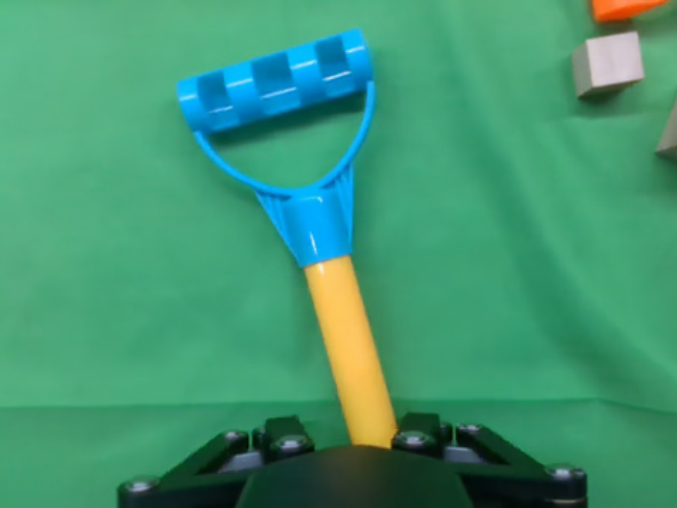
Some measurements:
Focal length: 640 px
The distance from pixel <268, 168> to the shovel at <292, 160> is 1.1 cm.
Pixel <268, 168> sits 26.7 cm from the camera.
A string stretched from pixel <182, 21> to pixel <26, 432> would measure 18.5 cm.
In camera coordinates, pixel <162, 93> has a depth of 27.1 cm.
The shovel at <292, 160> lies at roughly 26.6 cm from the camera.
The range from the camera to pixel <182, 21> is 27.0 cm.
From pixel <385, 175> to pixel <454, 182> it is 2.9 cm.
Pixel <162, 93> lies at a distance from pixel <319, 414> of about 14.9 cm.
